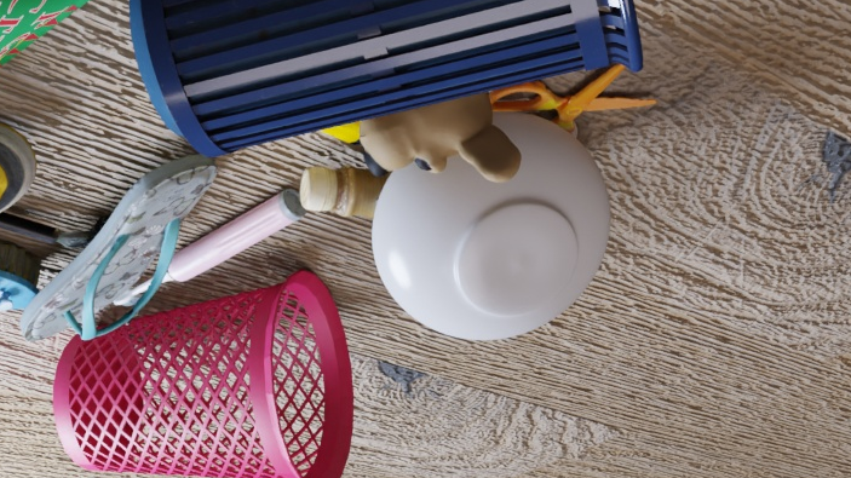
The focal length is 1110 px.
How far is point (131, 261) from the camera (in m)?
0.856
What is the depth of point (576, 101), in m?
0.796
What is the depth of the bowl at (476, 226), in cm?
78.5
